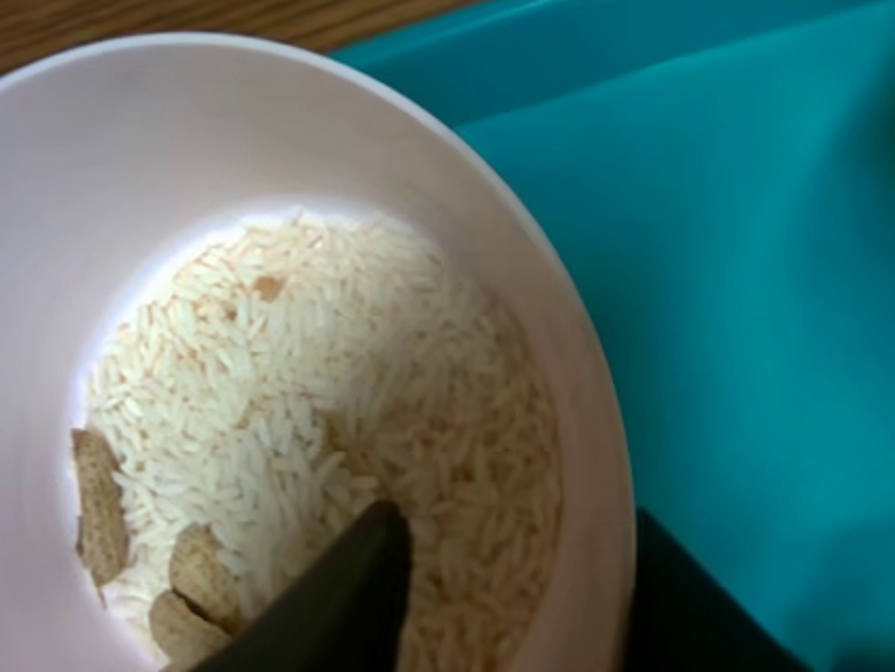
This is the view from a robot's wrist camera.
Input: If the jaws kept going straight ahead, would they pass within 1.2 inches of the teal tray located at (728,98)?
Output: Nope.
Input: Would you say the bowl located at (158,134) is less than 1 inch from the gripper's fingertips?
Output: Nope.
Input: Give the along-axis distance from the fingertip plane to the teal tray. Use inches.
Output: Roughly 2.0 inches.
